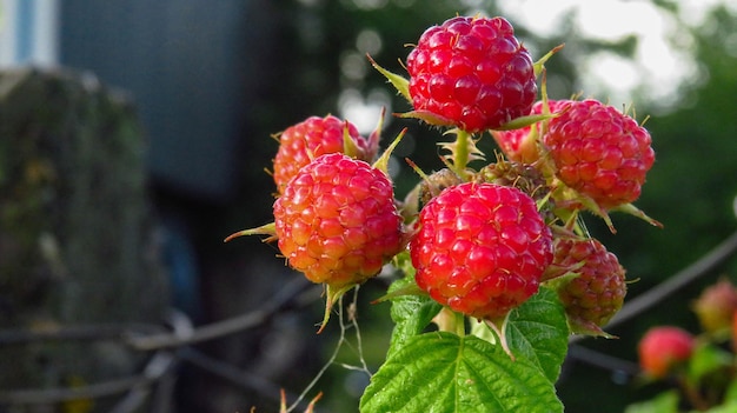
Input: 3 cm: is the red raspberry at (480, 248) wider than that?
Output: No.
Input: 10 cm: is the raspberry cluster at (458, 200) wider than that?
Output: No.
